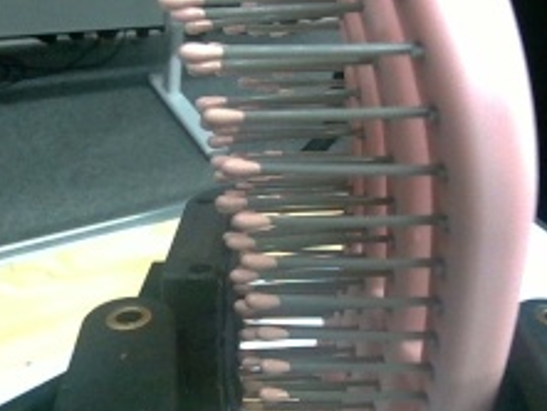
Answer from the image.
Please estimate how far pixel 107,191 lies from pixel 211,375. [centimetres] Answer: The distance from pixel 107,191 to pixel 211,375 is 136.2 cm.
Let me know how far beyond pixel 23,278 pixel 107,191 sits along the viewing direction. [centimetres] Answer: Pixel 107,191 sits deeper in the scene than pixel 23,278, by 102.5 cm.
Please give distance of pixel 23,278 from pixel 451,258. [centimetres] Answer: Taking depth into account, pixel 23,278 and pixel 451,258 are 34.6 cm apart.
